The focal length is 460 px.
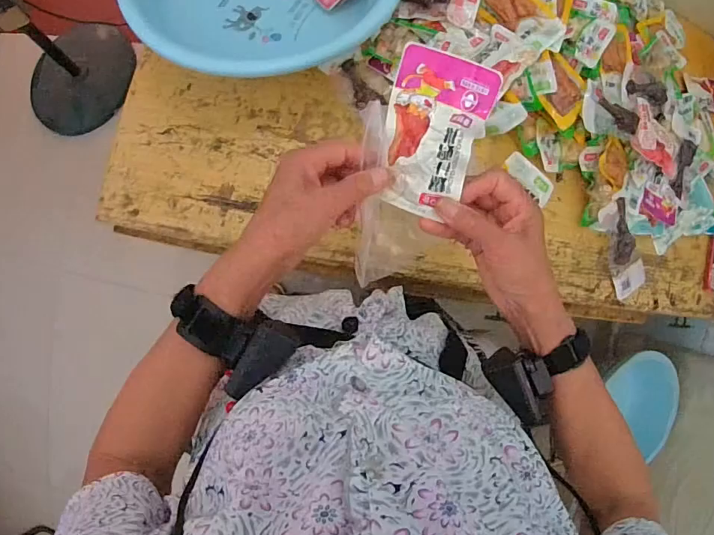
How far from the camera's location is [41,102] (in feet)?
4.45

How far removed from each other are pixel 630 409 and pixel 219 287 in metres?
1.28

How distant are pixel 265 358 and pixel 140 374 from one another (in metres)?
0.10

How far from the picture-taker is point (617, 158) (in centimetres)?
61.6

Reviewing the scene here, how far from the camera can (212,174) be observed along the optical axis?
1.854 ft

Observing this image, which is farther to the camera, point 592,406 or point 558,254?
point 558,254

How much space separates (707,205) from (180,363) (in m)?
0.87

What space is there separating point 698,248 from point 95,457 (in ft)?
3.12

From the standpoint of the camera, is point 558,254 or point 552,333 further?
point 558,254

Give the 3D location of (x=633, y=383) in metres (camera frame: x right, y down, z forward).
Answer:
(0.777, 0.351, 1.116)

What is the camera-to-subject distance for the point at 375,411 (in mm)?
293

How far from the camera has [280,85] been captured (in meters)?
0.58

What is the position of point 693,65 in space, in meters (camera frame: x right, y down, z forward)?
(0.736, -0.420, 0.737)

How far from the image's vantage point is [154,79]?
560 millimetres

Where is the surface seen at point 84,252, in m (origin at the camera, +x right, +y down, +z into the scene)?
(-1.074, -0.033, 1.594)

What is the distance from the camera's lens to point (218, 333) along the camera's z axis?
1.104 feet

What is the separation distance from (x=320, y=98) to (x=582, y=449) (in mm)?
523

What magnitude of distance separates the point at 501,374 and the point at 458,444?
102mm

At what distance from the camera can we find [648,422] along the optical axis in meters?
1.09

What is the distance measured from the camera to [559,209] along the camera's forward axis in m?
0.65
